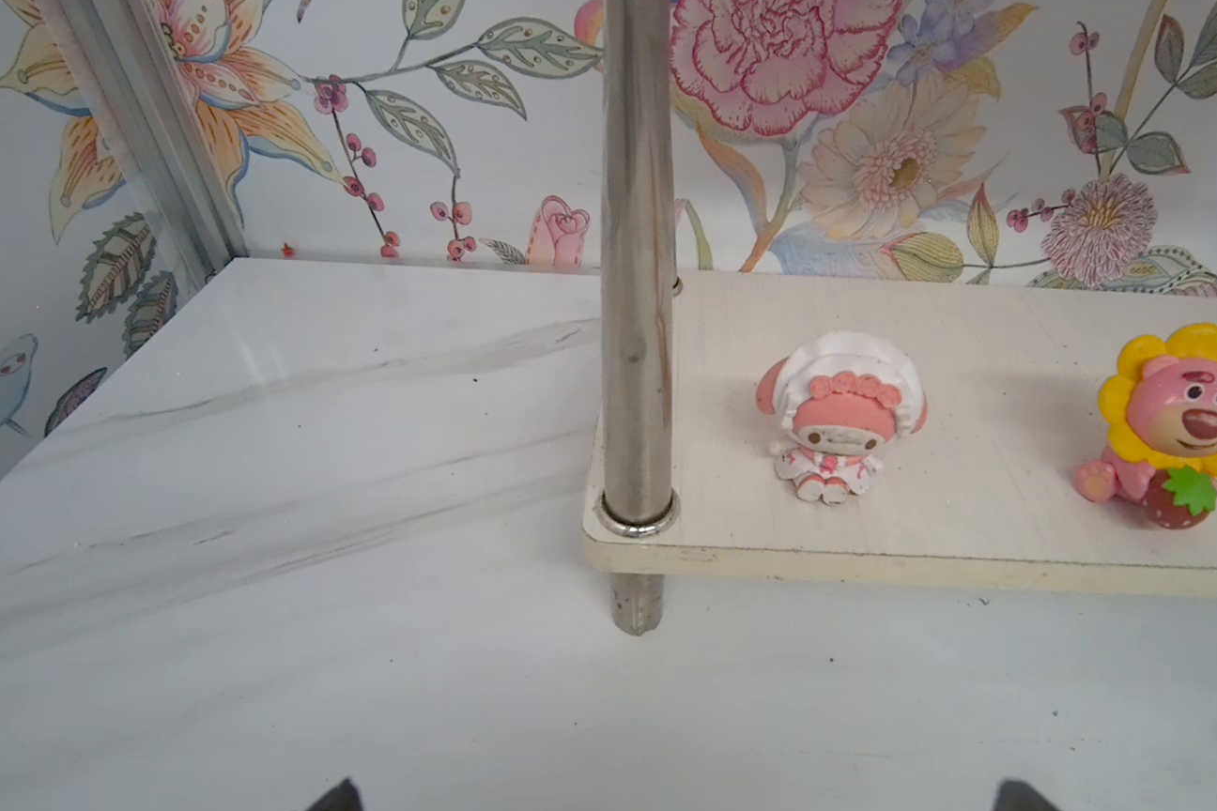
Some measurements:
- What's the end-to-end length of the whitish round-headed figurine at (843, 397)? Give it in cm.
- around 6.3 cm
- the depth at the whitish round-headed figurine at (843, 397)? Give it in cm.
- Estimated at 21.1 cm.
- Would you mind estimating how wide the whitish round-headed figurine at (843, 397) is? Give it in cm.
- Looks like 4.4 cm.
